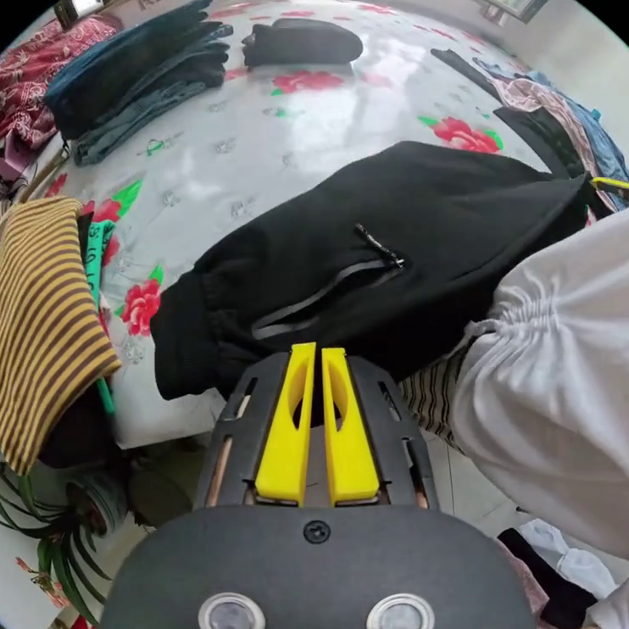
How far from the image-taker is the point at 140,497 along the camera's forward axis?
545 millimetres

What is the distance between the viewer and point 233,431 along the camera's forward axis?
71 millimetres

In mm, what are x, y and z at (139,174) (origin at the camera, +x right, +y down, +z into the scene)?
(-301, -254, 312)

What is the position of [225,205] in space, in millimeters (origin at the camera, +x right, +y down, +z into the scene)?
(-125, -156, 309)

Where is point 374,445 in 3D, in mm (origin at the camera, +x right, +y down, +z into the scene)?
(19, 42, 67)

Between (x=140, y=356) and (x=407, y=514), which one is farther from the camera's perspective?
(x=140, y=356)

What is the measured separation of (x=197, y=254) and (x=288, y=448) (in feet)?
0.973

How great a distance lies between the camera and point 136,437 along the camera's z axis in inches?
9.91

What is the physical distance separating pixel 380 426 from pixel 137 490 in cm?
99.6

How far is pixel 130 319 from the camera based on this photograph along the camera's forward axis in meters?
0.270

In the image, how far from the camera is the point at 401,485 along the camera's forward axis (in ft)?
0.178

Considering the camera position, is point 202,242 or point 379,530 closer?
point 379,530

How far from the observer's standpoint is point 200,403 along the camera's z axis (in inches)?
10.12

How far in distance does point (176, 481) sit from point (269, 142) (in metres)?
1.028

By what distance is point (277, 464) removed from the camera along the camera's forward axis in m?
0.062

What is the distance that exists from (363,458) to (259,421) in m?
0.037

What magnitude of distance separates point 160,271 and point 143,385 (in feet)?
0.497

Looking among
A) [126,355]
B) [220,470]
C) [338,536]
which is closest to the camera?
[338,536]

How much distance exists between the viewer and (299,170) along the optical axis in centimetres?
32.6

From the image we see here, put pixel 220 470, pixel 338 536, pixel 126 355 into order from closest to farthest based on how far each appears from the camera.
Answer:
1. pixel 338 536
2. pixel 220 470
3. pixel 126 355

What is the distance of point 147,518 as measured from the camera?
1.729 feet

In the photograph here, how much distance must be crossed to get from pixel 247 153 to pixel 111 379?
0.388 meters

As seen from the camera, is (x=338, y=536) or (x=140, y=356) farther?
(x=140, y=356)
